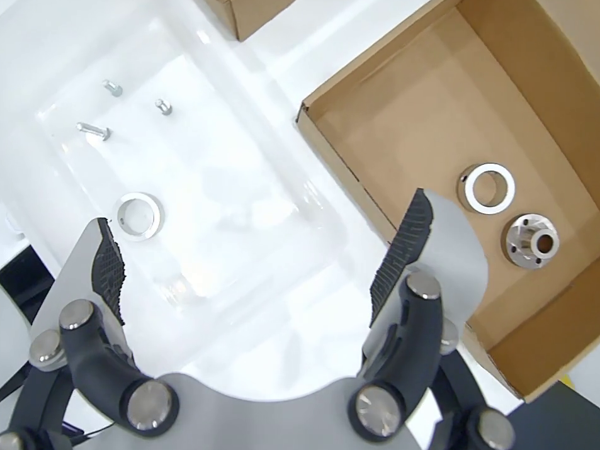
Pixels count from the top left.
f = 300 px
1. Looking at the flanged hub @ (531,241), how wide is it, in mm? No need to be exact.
approximately 51 mm
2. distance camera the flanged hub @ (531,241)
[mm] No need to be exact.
approximately 277 mm
